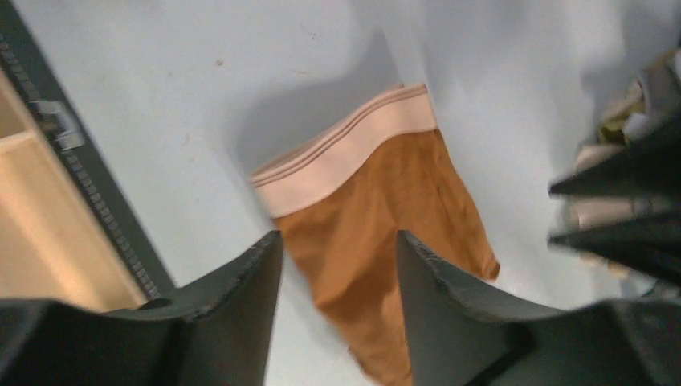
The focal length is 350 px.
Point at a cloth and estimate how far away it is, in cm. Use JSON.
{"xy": [367, 182], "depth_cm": 27.5}
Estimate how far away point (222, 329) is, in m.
0.071
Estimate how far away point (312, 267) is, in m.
0.266
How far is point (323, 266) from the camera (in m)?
0.267
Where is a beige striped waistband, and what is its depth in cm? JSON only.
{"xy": [303, 176], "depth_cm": 24.5}
